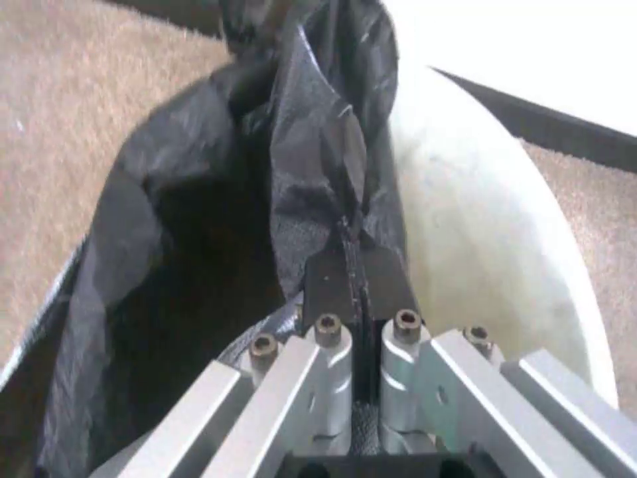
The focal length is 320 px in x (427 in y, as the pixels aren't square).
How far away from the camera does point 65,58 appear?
446mm

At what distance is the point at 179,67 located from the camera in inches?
18.57

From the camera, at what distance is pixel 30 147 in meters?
0.414

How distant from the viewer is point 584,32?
0.394 metres

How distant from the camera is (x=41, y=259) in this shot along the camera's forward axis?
389mm

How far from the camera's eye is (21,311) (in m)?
0.374

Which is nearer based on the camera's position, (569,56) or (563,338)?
(563,338)

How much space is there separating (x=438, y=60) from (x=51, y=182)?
0.541 meters

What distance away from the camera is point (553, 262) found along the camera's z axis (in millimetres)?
183

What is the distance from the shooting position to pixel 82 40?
0.455 meters

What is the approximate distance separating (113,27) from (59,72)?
0.287 feet

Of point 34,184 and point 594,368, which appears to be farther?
point 34,184

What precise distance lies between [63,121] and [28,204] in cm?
9.3

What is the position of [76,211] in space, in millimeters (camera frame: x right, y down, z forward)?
(-309, -26, 406)

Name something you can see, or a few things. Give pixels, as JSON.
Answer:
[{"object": "trash bin", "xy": [491, 220]}, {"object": "trash bag", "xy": [199, 220]}]

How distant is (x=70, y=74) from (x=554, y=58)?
0.666 m

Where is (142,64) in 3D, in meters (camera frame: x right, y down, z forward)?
(-0.255, -0.191, 0.463)

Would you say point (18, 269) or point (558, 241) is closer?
point (558, 241)
